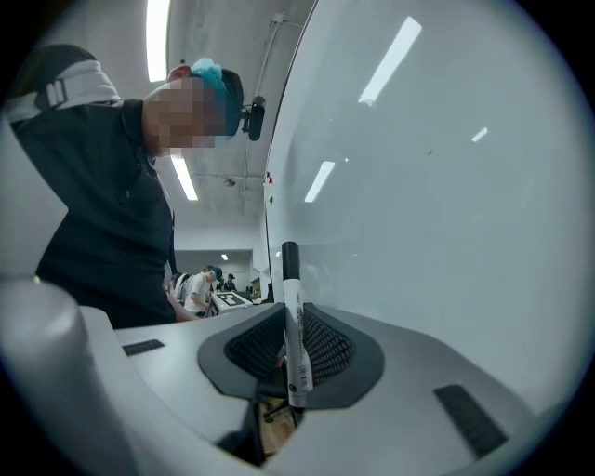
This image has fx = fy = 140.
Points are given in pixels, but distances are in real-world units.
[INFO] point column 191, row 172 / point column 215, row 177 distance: 0.4 m
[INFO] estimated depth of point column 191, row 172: 1.8 m
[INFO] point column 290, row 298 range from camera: 0.1 m
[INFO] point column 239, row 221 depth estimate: 3.5 m
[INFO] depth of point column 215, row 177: 2.0 m
